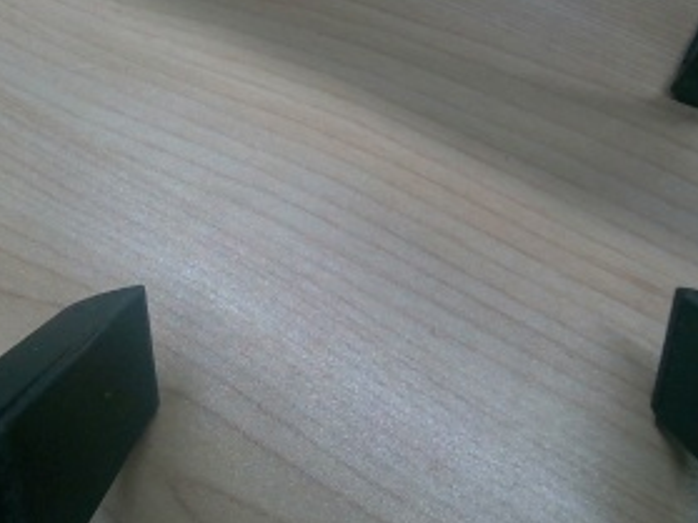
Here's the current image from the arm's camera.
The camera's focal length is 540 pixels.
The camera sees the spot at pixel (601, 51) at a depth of 6 in.
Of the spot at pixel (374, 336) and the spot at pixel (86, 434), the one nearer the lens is the spot at pixel (86, 434).
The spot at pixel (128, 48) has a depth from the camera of 6 in.
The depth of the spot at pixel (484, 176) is 5 in.
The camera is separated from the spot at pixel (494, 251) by 5 in.
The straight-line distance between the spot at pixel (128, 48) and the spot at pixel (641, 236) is 6 in.
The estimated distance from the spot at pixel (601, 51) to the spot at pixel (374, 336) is 4 in.
